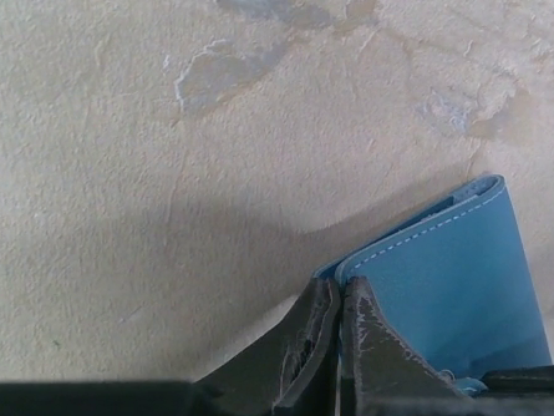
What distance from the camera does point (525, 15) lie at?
179mm

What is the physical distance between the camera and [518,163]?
188mm

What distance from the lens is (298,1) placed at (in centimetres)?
14.5

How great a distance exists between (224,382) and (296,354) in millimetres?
16

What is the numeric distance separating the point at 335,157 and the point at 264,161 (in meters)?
0.022

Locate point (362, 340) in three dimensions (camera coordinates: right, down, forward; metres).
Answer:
(0.015, 0.023, 0.094)

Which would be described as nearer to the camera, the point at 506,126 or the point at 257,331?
the point at 257,331

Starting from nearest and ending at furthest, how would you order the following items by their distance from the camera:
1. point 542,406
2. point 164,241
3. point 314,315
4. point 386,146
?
point 542,406 → point 314,315 → point 164,241 → point 386,146

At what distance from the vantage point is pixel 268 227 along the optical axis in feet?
0.497

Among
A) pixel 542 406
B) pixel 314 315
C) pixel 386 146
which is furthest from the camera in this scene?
pixel 386 146

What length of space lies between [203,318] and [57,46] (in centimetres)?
7.4

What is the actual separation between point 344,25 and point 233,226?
65mm

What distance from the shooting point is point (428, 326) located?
16.3 cm

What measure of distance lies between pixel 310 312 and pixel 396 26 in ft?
0.311

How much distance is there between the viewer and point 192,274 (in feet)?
0.474

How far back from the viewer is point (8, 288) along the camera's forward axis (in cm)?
12.9

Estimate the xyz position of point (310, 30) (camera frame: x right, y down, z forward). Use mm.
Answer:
(10, -49, 148)

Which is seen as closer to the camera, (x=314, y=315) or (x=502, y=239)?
(x=314, y=315)

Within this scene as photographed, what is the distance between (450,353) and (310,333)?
8.6 cm

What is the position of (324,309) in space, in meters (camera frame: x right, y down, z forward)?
(0.010, 0.021, 0.114)

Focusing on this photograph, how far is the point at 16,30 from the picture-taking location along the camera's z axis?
122mm

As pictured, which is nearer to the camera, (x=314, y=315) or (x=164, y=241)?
(x=314, y=315)

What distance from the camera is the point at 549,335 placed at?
210 mm
